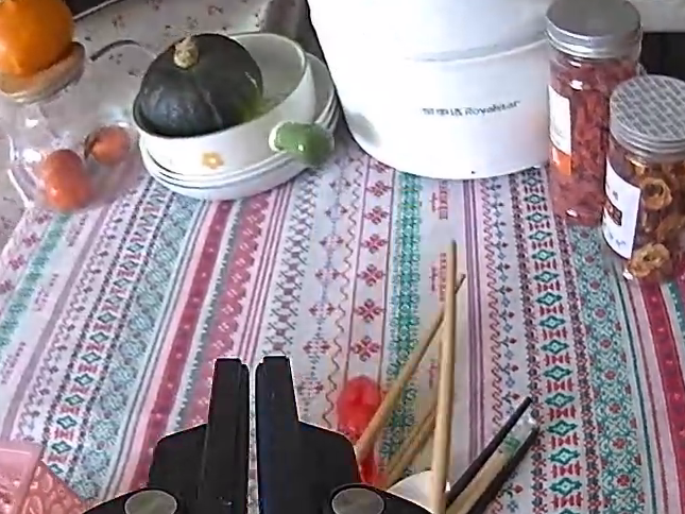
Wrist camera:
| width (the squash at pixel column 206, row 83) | 9.7 centimeters. |
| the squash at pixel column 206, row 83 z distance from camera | 49.5 centimeters. |
